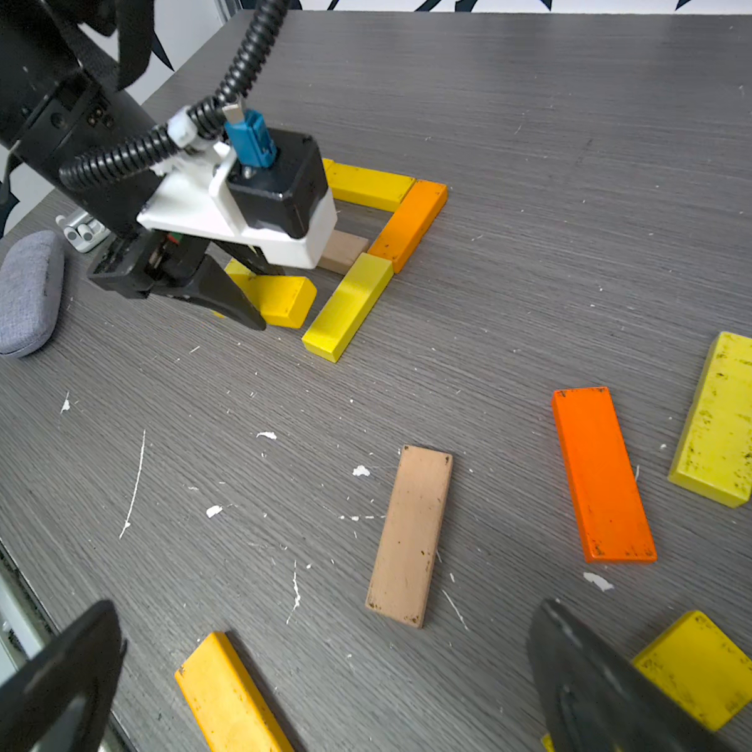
> How far ahead of the fingertips is the orange-yellow block near (615,531), measured along the gripper's pointing direction?
Projected onto the approach axis, the distance from the fingertips to the orange-yellow block near (615,531) comes to 9.5 cm.
> how far sideways is the orange-yellow block near (615,531) from the tool tip
The TCP must translate sideways to align with the orange-yellow block near (615,531), by 13.9 cm to the right.
> Would the gripper still be short of the yellow stub near (715,460) after advancing 18 cm in the direction it points?
no
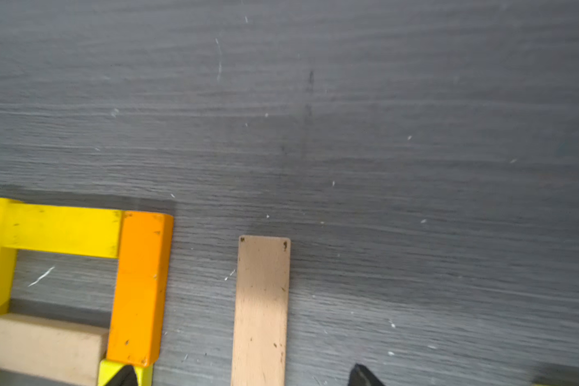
> How far ahead of the fingertips is the wide tan plank near (264,253), measured along the gripper's pointing direction?
Projected onto the approach axis, the distance from the fingertips to the wide tan plank near (264,253) comes to 7.1 cm.
> how far sideways is the wide tan plank near (264,253) from the tool tip
The TCP must translate sideways to align with the wide tan plank near (264,253), by 0.7 cm to the right.
> Would the gripper still be short of the orange-yellow block near (146,232) after advancing 5 cm in the direction it points?
yes
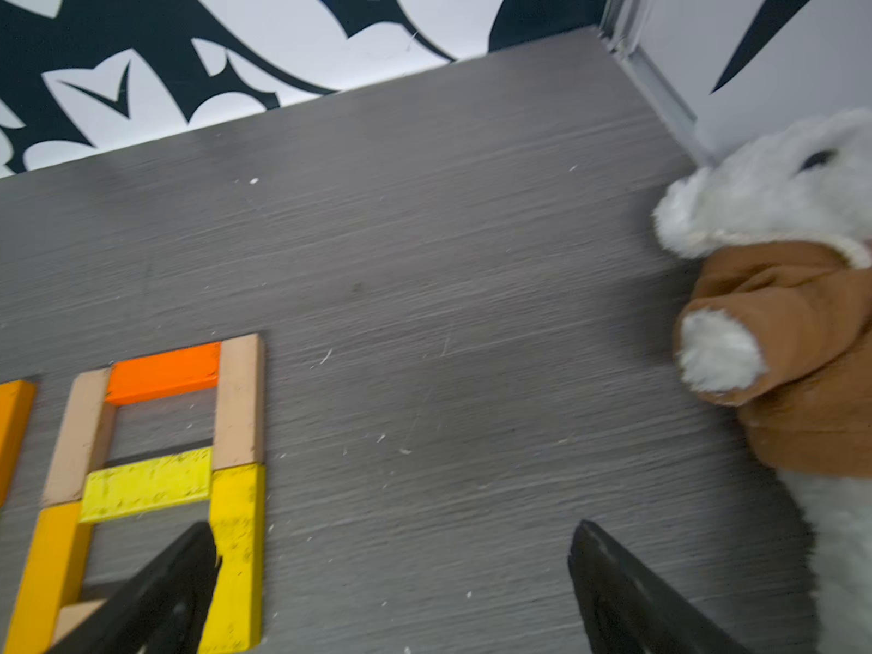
> How far ahead of the fingertips is the yellow block near (141,486), measured along the gripper's pointing direction?
Projected onto the approach axis, the distance from the fingertips to the yellow block near (141,486) comes to 11.2 cm.
> how far sideways is the orange top block near (181,371) from the tool tip
The TCP must translate sideways to align with the orange top block near (181,371), by 17.1 cm to the left.
> Would the gripper still be short of the tan plank near (239,389) after advancing 7.8 cm in the direction it points?
yes
